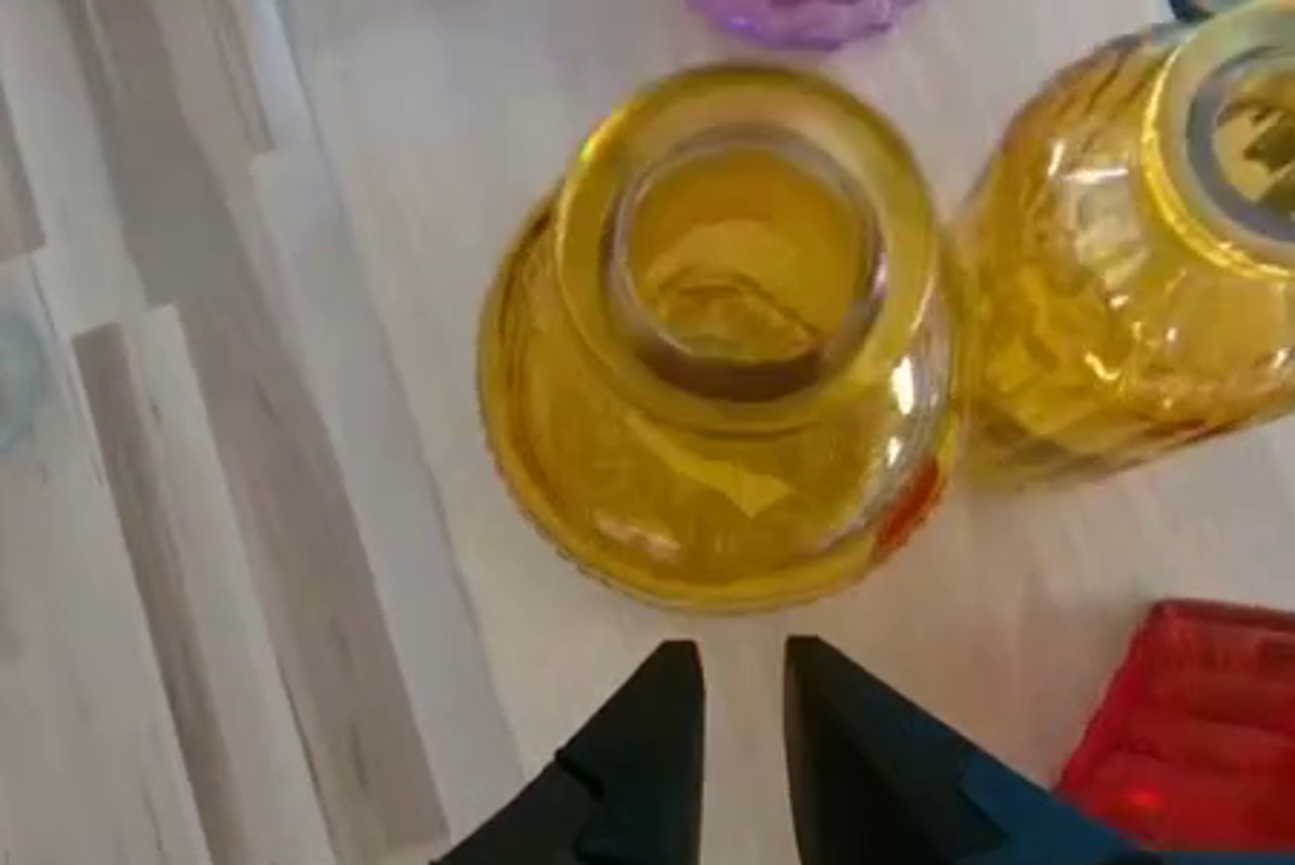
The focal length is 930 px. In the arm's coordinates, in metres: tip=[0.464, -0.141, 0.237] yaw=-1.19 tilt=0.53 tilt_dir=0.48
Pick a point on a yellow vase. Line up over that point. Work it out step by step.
Yellow vase: pixel (1213, 188)
Where the gripper would land: (720, 680)
Offset right in the picture ≈ 0.062 m
Offset up in the picture ≈ 0.063 m
Picture right, in the arm's axes = (cos(yaw), sin(yaw)) = (cos(-1.19), sin(-1.19)) = (0.372, -0.928)
Picture up, in the arm's axes = (-sin(yaw), cos(yaw)) = (0.928, 0.372)
Move = offset right × picture right + offset up × picture up = 0.062 × (0.372, -0.928) + 0.063 × (0.928, 0.372) = (0.082, -0.034) m
Goal = tip + move = (0.464, -0.141) + (0.082, -0.034) = (0.546, -0.175) m
Length of the move = √(0.082² + (-0.034)²) = 0.089 m
Lined up already (within 0.02 m)? 0.089 ≥ 0.02, so no
